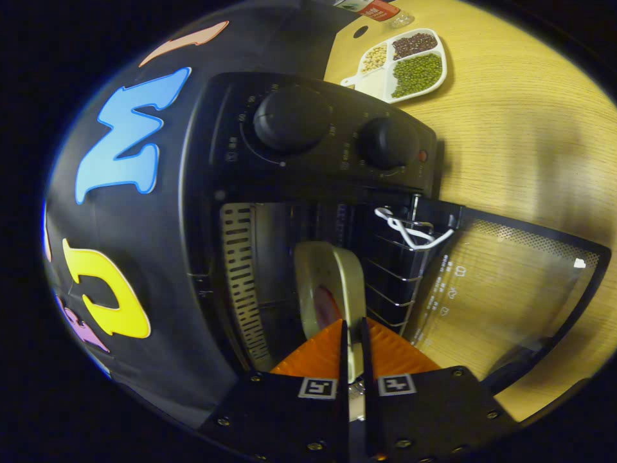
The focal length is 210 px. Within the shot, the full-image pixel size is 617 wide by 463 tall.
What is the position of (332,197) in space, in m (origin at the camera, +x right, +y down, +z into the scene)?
(0.013, -0.022, 0.116)

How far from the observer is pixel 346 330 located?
0.388ft

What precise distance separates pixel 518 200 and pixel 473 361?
0.165m

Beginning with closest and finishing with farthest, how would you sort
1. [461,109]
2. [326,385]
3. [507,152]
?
[326,385]
[507,152]
[461,109]

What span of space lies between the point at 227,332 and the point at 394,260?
128 mm

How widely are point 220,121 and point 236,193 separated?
0.042 m

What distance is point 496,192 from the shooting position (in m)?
0.101

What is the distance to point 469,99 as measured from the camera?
9.9 centimetres

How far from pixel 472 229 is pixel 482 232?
1.0cm

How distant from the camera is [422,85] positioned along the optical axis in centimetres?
13.0

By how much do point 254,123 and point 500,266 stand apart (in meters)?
0.186

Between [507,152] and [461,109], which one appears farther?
[461,109]

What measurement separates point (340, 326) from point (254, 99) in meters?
0.159

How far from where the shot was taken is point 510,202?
0.090 metres

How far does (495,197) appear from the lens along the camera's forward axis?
10.2cm

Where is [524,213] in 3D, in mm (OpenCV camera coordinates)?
(143, -16, 81)

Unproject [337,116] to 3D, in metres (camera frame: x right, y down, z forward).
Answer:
(0.013, -0.071, 0.096)

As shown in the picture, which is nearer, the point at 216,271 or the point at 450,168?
the point at 216,271

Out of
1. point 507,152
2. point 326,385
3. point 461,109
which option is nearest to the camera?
point 326,385

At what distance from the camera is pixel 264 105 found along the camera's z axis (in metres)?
0.074

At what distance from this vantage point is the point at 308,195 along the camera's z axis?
0.109 meters

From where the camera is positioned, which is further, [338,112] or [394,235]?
[394,235]

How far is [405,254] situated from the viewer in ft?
0.406
